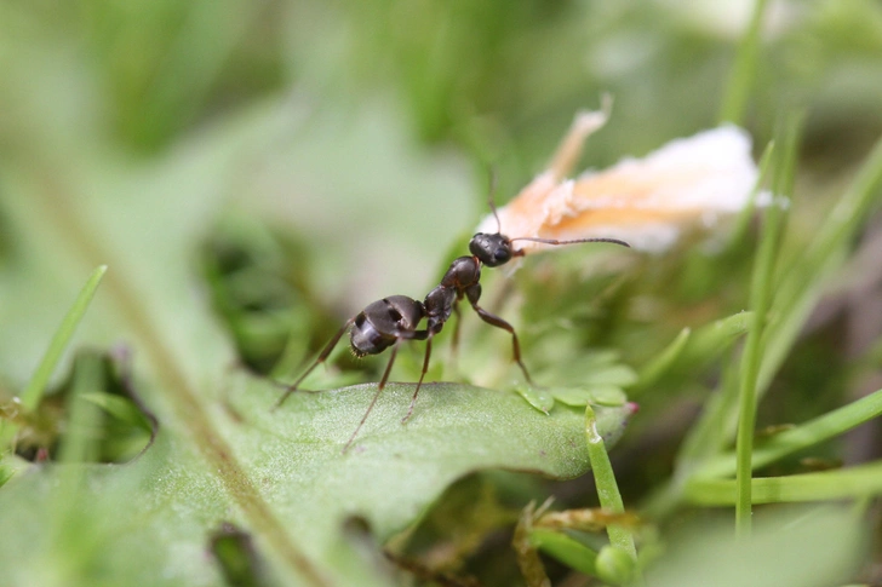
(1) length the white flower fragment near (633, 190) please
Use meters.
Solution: 0.010 m
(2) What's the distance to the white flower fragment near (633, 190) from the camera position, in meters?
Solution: 0.041 m
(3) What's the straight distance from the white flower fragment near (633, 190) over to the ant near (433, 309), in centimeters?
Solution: 0.9 cm
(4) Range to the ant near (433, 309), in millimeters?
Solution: 42 mm
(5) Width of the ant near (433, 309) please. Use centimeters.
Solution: 0.6 cm
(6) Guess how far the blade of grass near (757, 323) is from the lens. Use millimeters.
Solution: 34 mm
